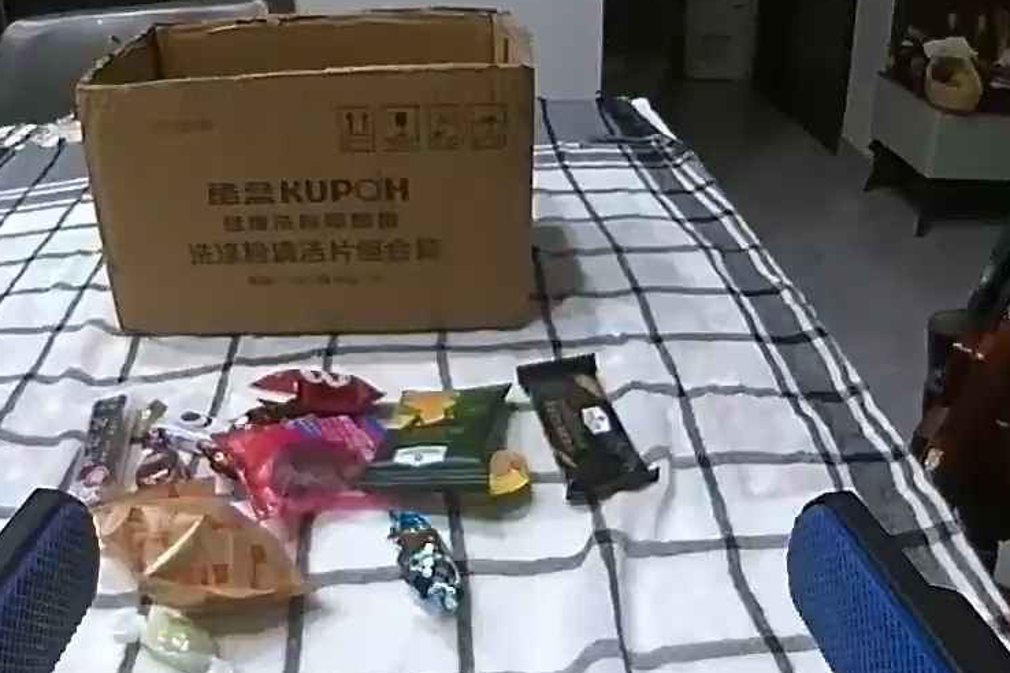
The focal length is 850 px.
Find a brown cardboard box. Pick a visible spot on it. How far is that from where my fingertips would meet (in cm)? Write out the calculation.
Where the fingertips would meet: pixel (451, 477), depth ≈ 12.9 cm
Brown cardboard box: pixel (297, 170), depth ≈ 41.8 cm
Ahead = object depth - fingertip depth = 41.8 - 12.9 = 28.9 cm
Right of the fingertips ≈ -7.4 cm
Down from the fingertips ≈ -7.4 cm
Total distance = sqrt(ahead^2 + right^2 + down^2) = sqrt(28.9^2 + (-7.4)^2 + (-7.4)^2) = 30.7 cm
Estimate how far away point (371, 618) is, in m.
0.289
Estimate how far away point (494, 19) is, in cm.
52.5
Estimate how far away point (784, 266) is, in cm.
206.5
